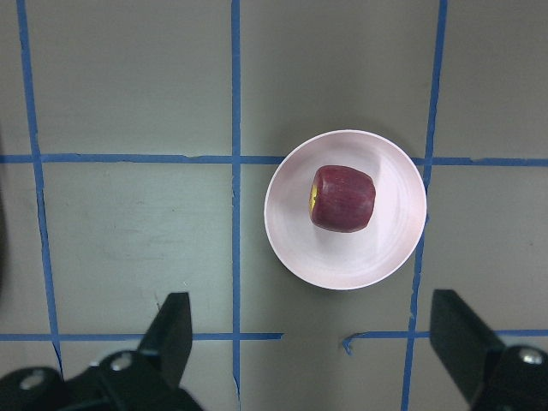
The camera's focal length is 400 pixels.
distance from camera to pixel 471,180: 51.3 centimeters
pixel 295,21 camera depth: 46.6 centimeters
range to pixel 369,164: 49.8 centimeters
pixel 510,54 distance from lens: 48.4 centimeters
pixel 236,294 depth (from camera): 53.0 centimeters
